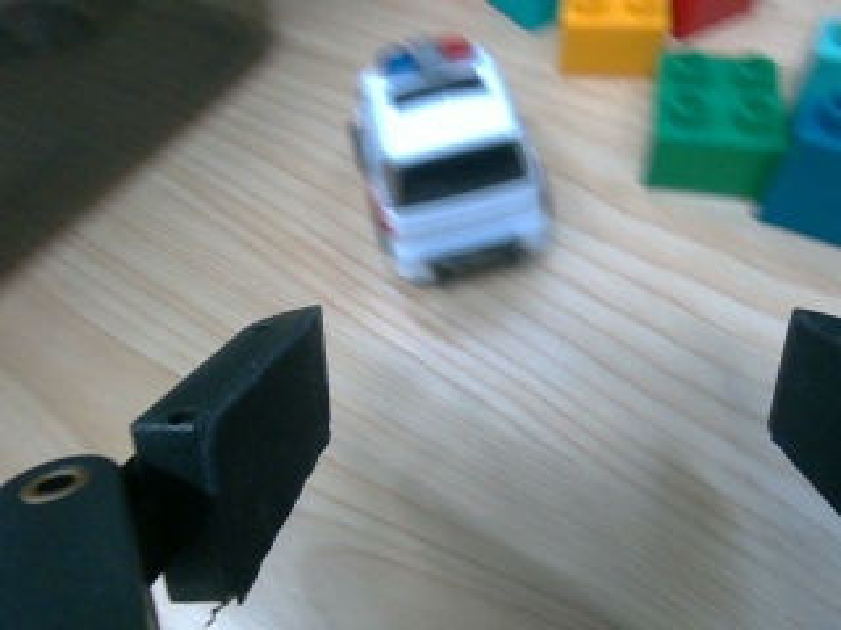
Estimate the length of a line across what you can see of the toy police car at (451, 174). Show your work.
Real size ≈ 5.1 cm
Edge pixels: (415, 38), (473, 253)
Size in pixels = √((473 - 415)² + (253 - 38)²) = 223 px
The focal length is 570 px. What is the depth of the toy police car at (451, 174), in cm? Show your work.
Depth = focal length · real size / size in pixels = 570 · 5.1 / 223 = 13.0 cm
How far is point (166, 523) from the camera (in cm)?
6.1
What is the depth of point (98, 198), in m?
0.166
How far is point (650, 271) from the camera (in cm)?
14.3
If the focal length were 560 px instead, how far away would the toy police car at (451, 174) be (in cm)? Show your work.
Depth = focal length · real size / size in pixels = 560 · 5.1 / 223 = 12.8 cm
